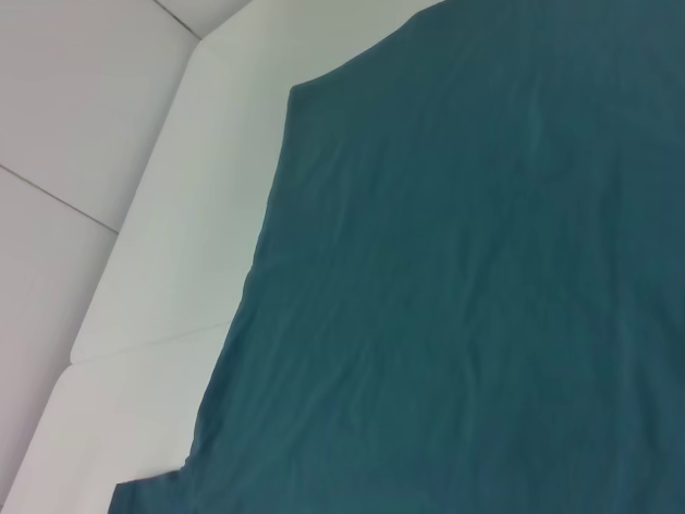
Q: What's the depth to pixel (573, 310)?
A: About 13.9 inches
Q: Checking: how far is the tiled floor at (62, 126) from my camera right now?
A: About 35.5 inches
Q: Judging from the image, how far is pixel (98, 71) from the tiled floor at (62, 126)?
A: About 4.3 inches
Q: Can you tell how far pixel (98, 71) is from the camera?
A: About 37.7 inches
